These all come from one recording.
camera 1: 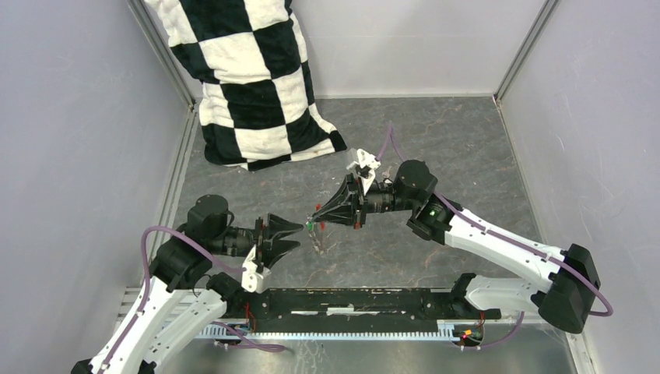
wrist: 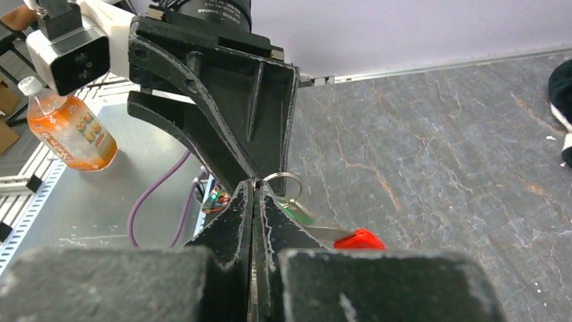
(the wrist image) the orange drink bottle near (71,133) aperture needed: 102 millimetres.
